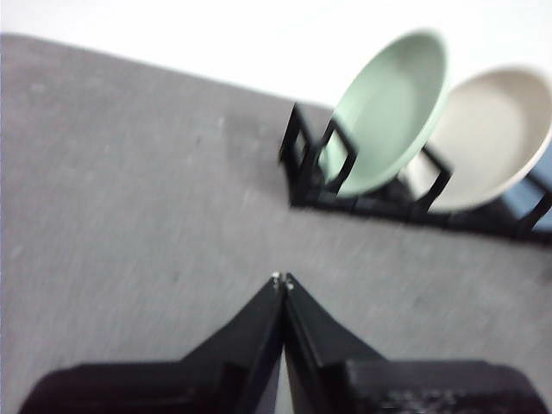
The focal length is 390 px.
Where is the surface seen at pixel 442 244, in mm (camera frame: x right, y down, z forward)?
(189, 44, 464)

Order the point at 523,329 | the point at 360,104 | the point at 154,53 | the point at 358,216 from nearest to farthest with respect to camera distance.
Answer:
1. the point at 523,329
2. the point at 358,216
3. the point at 360,104
4. the point at 154,53

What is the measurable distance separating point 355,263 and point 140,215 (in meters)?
0.209

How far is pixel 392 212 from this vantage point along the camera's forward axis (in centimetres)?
46.3

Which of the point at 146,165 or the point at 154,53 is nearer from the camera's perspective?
the point at 146,165

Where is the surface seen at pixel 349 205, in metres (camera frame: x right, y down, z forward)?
(0.077, -0.002, 0.445)

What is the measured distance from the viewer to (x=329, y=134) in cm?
51.7

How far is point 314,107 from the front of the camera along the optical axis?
2.520ft

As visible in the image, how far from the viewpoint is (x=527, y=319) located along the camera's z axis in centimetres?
38.6

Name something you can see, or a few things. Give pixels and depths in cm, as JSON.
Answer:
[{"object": "rack", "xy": [379, 203], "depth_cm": 45.9}, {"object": "green plate", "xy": [392, 108], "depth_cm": 47.1}]

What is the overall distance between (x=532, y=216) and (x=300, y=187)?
31.6 cm

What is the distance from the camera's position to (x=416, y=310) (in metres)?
0.352

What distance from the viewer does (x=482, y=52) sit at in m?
0.784

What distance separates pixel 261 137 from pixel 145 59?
0.299 m

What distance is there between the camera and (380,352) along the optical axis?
0.302 meters

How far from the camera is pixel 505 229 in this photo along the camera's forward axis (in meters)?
0.507

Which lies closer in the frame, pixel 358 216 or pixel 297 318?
pixel 297 318

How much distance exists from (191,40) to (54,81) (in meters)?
0.250
